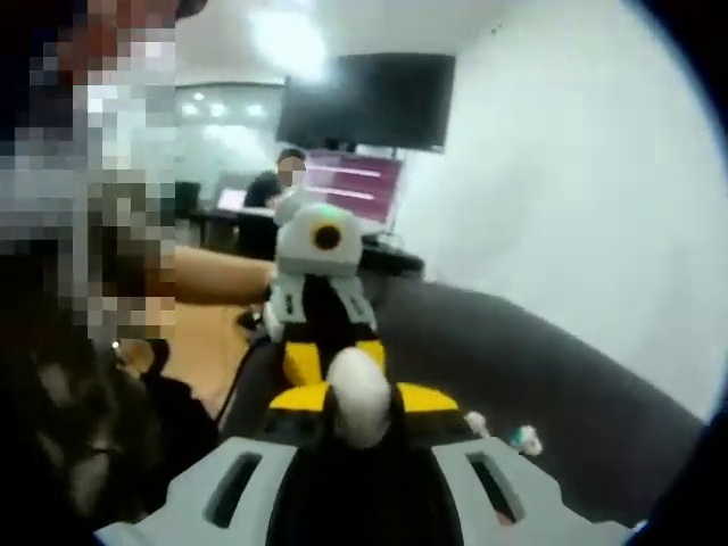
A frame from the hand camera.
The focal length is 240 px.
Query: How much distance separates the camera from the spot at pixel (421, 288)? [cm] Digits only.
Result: 59.7
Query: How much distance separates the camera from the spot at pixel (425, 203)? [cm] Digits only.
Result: 139.3
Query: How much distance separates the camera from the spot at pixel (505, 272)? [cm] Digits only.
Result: 75.1
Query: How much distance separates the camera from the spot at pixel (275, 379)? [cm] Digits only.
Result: 16.2
